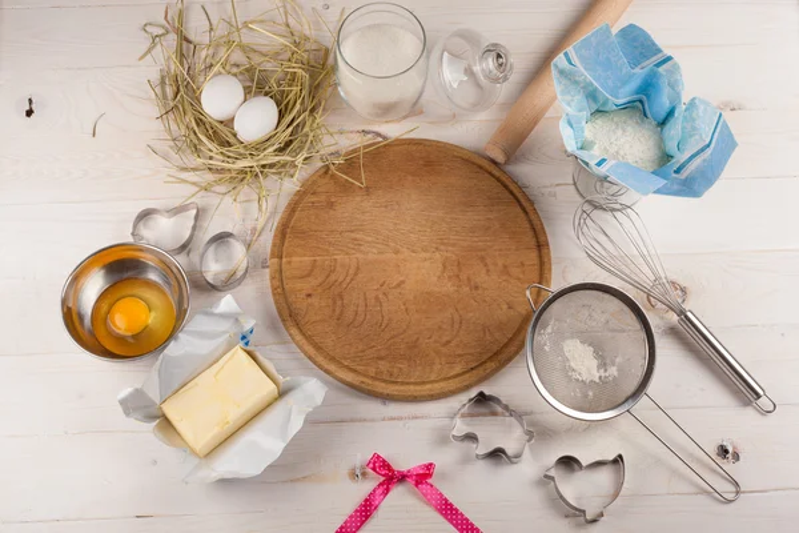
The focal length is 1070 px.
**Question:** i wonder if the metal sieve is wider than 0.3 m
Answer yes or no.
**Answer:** no

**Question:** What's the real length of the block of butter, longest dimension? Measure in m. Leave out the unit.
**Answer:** 0.099

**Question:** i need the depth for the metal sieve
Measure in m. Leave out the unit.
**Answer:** 1.065

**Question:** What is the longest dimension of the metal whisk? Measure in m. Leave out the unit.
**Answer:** 0.295

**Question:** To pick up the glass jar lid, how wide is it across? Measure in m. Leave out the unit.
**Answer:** 0.084

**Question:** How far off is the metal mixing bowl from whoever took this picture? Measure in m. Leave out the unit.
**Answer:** 1.063

